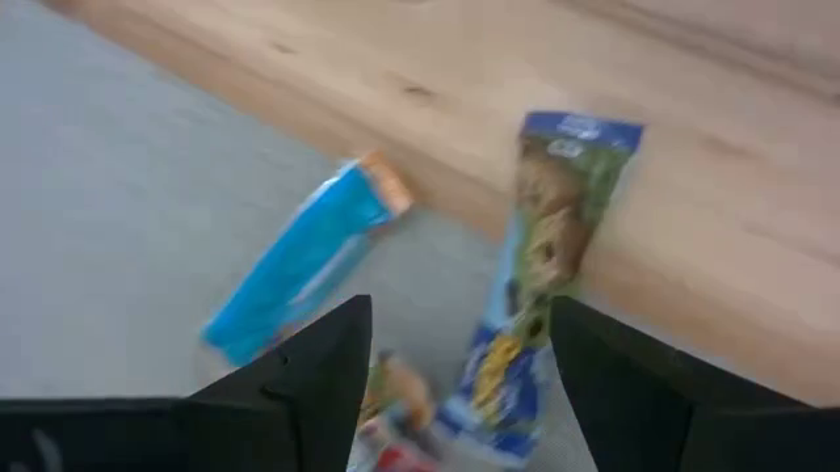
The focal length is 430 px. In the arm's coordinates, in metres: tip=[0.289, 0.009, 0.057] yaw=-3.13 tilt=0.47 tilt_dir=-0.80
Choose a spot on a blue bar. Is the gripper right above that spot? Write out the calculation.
Blue bar: at (305, 260)
Where the gripper would land: (501, 280)
Gap right in the image ≈ -0.086 m
Gap up in the image ≈ 0.007 m
Image right, in the arm's axes = (cos(yaw), sin(yaw)) = (cos(-3.13), sin(-3.13)) = (-1.000, -0.012)
Image up, in the arm's axes = (-sin(yaw), cos(yaw)) = (0.012, -1.000)
Move = gap right * image right + gap up * image up = -0.086 * (-1.000, -0.012) + 0.007 * (0.012, -1.000) = (0.086, -0.006) m
Target = tip + move = (0.289, 0.009) + (0.086, -0.006) = (0.375, 0.003) m
Distance to move = sqrt(0.086^2 + (-0.006)^2) = 0.086 m
Lined up (within 0.02 m)? 0.086 >= 0.02, so no
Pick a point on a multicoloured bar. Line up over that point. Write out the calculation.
Multicoloured bar: at (545, 283)
Where the gripper would land: (501, 280)
Gap right in the image ≈ 0.017 m
Gap up in the image ≈ 0.000 m
Image right, in the arm's axes = (cos(yaw), sin(yaw)) = (cos(-3.13), sin(-3.13)) = (-1.000, -0.012)
Image up, in the arm's axes = (-sin(yaw), cos(yaw)) = (0.012, -1.000)
Move = gap right * image right + gap up * image up = 0.017 * (-1.000, -0.012) + 0.000 * (0.012, -1.000) = (-0.017, 0.000) m
Target = tip + move = (0.289, 0.009) + (-0.017, 0.000) = (0.272, 0.009) m
Distance to move = sqrt((-0.017)^2 + 0.000^2) = 0.017 m
Lined up before moving (within 0.02 m)? 0.017 < 0.02, so yes
